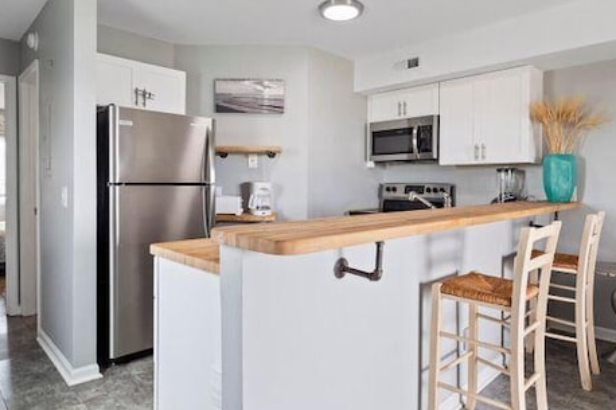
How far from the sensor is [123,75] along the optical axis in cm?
307

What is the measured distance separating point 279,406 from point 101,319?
6.03ft

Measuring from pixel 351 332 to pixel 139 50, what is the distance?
2.97 m

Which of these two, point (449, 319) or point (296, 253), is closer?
point (296, 253)

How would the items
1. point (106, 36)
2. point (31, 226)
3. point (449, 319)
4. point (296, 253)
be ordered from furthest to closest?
point (31, 226) > point (106, 36) > point (449, 319) > point (296, 253)

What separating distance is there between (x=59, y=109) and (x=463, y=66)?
292cm

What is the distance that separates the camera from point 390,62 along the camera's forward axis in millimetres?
3839

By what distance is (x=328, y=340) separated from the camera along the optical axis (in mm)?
1504

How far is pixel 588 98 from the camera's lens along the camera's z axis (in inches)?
126

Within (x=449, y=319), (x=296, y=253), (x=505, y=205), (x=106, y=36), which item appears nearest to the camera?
(x=296, y=253)

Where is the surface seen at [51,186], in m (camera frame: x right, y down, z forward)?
(-1.68, -0.13, 2.80)

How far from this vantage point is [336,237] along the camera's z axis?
1116mm

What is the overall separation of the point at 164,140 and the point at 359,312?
185 cm

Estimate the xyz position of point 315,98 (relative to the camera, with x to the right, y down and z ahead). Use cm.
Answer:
(7, -96, 379)

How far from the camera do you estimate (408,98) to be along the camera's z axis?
3.94 metres

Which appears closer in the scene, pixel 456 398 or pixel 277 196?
pixel 456 398

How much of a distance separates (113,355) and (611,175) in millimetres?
3680

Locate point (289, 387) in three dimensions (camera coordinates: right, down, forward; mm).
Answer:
(-57, 577, 1376)

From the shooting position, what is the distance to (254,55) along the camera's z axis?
3.72m

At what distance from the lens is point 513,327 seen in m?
1.67

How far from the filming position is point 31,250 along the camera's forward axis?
152 inches

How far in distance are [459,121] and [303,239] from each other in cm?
297

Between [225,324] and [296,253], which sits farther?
[225,324]
